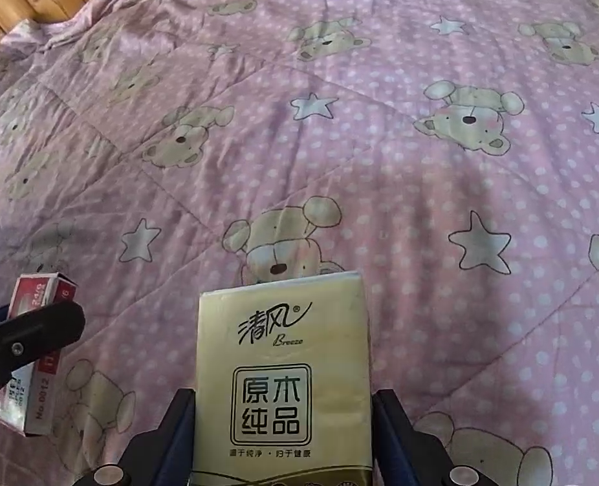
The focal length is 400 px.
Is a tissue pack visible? Yep
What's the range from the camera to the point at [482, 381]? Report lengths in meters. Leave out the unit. 0.128
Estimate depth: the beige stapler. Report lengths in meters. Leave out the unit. Not in view
